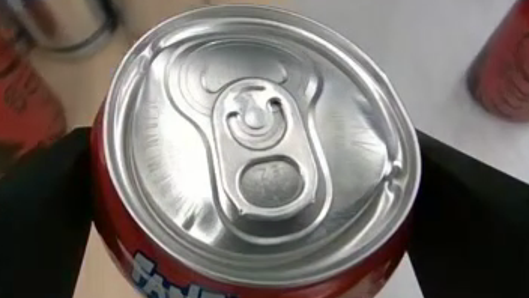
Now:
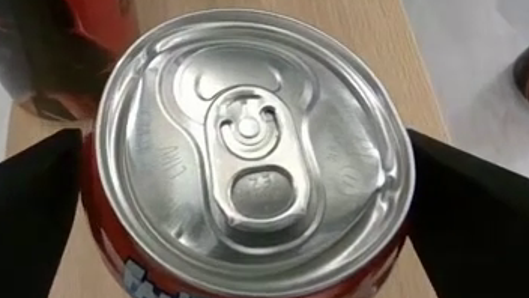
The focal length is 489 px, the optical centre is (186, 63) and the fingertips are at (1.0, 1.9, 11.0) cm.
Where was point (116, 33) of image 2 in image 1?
[18, 127]
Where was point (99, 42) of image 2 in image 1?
[3, 138]
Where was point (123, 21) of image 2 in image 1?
[24, 115]
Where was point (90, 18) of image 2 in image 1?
out of view
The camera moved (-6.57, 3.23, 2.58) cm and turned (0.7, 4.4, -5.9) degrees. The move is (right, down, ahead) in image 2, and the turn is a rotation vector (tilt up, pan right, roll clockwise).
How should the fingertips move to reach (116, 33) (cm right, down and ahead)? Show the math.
In image 1: (18, 127)
Lens distortion: small
Without the rotation = (18, 127) rotated by (-0.7, -4.4, 5.9) degrees = (-32, 115)
Parallax in x = -32 − 116 = -148 px
Pixels from centre = -32 − 186 = -218 px
Depth = (focal length × move right − pixels from centre × move ahead) / parallax = (489 × (-6.57) − (-218) × 2.58) / (-148) = (-3212.73 − (-562.44)) / (-148) = -2650.29 / (-148) = 17.9 cm
Right of the camera = (x − centre x) × depth / focal length = (116 − 186) × 17.9 / 489 = -2.6 cm
Down from the camera = (y − centre y) × depth / focal length = (33 − 63) × 17.9 / 489 = -1.1 cm
Offset = (right, down, depth) − fingertips = (-2.6, -1.1, 17.9) − (1.0, 1.9, 11.0) = (-3.6, -3.0, 6.9) cm
Between the fingers? no
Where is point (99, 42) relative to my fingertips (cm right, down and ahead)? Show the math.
In image 1: (3, 138)
Lens distortion: small
Without the rotation = (3, 138) rotated by (-0.7, -4.4, 5.9) degrees = (-49, 125)
Parallax in x = -49 − 99 = -148 px
Pixels from centre = -49 − 186 = -235 px
Depth = (focal length × move right − pixels from centre × move ahead) / parallax = (489 × (-6.57) − (-235) × 2.58) / (-148) = (-3212.73 − (-606.3)) / (-148) = -2606.43 / (-148) = 17.6 cm
Right of the camera = (x − centre x) × depth / focal length = (99 − 186) × 17.6 / 489 = -3.1 cm
Down from the camera = (y − centre y) × depth / focal length = (42 − 63) × 17.6 / 489 = -0.8 cm
Offset = (right, down, depth) − fingertips = (-3.1, -0.8, 17.6) − (1.0, 1.9, 11.0) = (-4.1, -2.7, 6.6) cm
Between the fingers? no
